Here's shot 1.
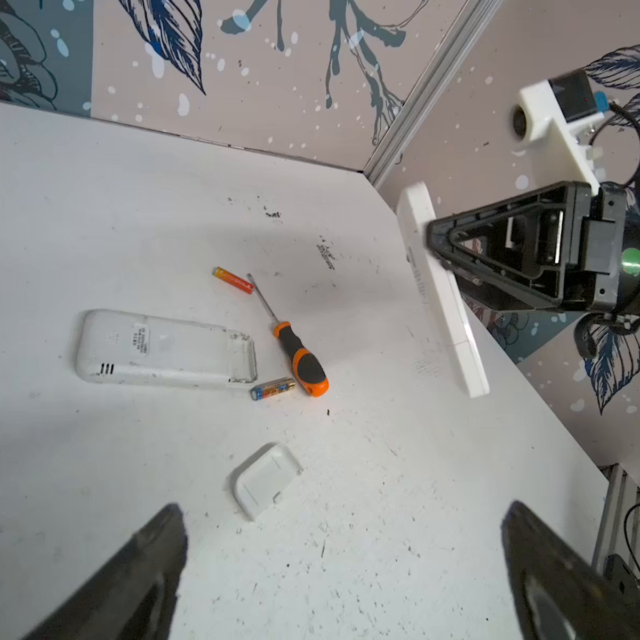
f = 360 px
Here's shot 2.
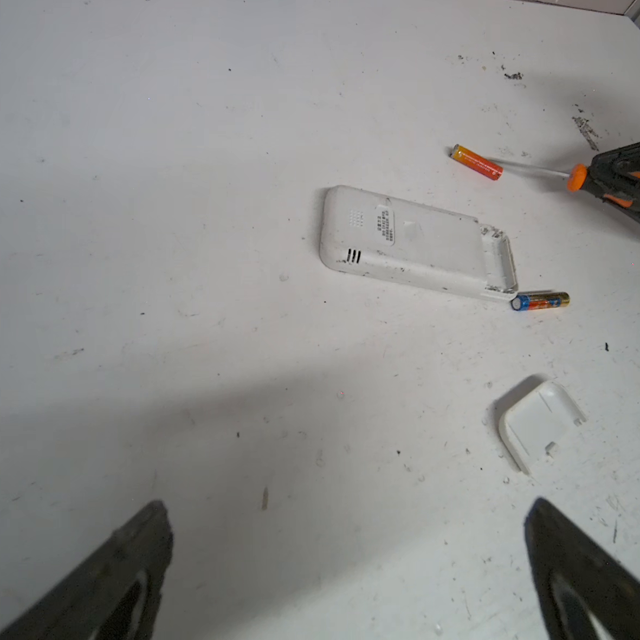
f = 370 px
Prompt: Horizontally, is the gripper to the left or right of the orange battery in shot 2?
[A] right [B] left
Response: [B]

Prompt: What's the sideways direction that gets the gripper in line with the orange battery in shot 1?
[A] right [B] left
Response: [B]

